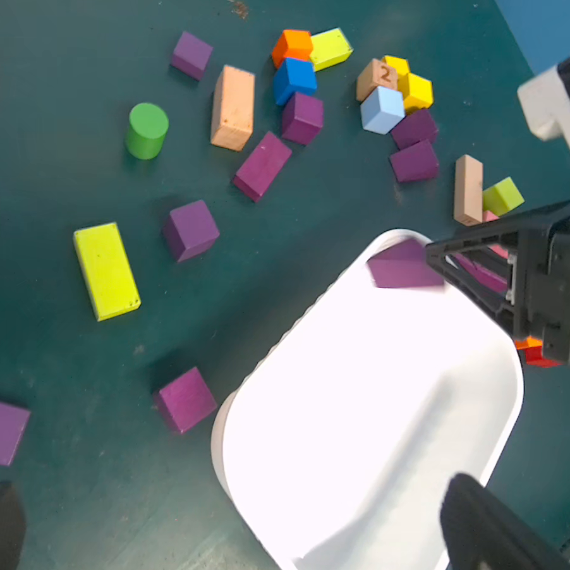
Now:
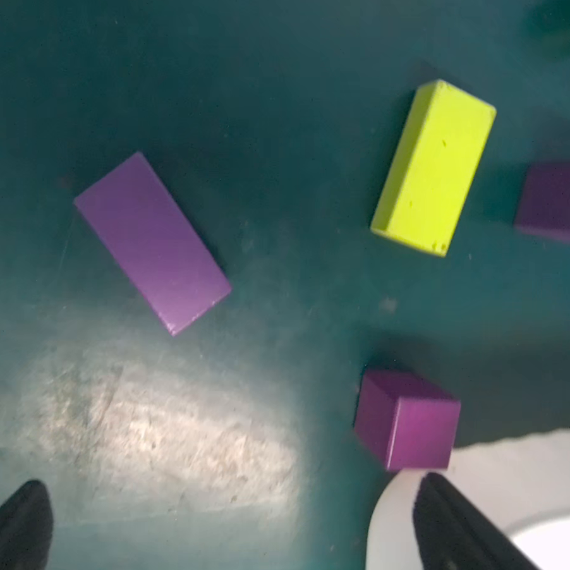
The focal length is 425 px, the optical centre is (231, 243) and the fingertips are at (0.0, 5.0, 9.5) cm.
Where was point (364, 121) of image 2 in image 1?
[56, 273]
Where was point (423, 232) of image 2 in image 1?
[120, 301]
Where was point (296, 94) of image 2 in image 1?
[6, 288]
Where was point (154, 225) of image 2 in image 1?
out of view
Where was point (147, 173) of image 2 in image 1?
out of view
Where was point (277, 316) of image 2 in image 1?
[77, 406]
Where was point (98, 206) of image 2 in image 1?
out of view
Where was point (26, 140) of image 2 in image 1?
out of view
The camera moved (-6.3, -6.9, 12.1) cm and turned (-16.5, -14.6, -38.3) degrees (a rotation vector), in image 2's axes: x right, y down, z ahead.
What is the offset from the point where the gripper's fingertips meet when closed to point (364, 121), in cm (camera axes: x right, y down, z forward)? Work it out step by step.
Same point in image 1: (56, 273)
Lens distortion: small
Corrected for the turn = (56, 273) rotated by (16.5, 14.6, 38.3) degrees = (218, 79)
Parallax in x = 218 - 364 = -146 px
Pixels from centre = 218 - 231 = -13 px
Depth = (focal length × move right - pixels from centre × move ahead) / parallax = (425 × (-6.3) - (-13) × 12.1) / (-146) = (-2677.5 - (-157.3)) / (-146) = -2520.2 / (-146) = 17.3 cm
Right of the camera ≈ 5.4 cm
Down from the camera ≈ -4.6 cm
Offset = (right, down, depth) - fingertips = (5.4, -4.6, 17.3) - (0.0, 5.0, 9.5) = (5.4, -9.6, 7.8) cm
Between the fingers? no
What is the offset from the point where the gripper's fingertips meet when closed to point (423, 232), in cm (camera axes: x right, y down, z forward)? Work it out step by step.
Same point in image 1: (120, 301)
Lens distortion: small
Corrected for the turn = (120, 301) rotated by (16.5, 14.6, 38.3) degrees = (251, 141)
Parallax in x = 251 - 423 = -172 px
Pixels from centre = 251 - 231 = 20 px
Depth = (focal length × move right - pixels from centre × move ahead) / parallax = (425 × (-6.3) - 20 × 12.1) / (-172) = (-2677.5 - 242) / (-172) = -2919.5 / (-172) = 17.0 cm
Right of the camera = (x - centre x) × depth / focal length = (423 - 231) × 17.0 / 425 = 7.7 cm
Down from the camera = (y - centre y) × depth / focal length = (232 - 243) × 17.0 / 425 = -0.4 cm
Offset = (right, down, depth) - fingertips = (7.7, -0.4, 17.0) - (0.0, 5.0, 9.5) = (7.7, -5.4, 7.5) cm
Between the fingers? no
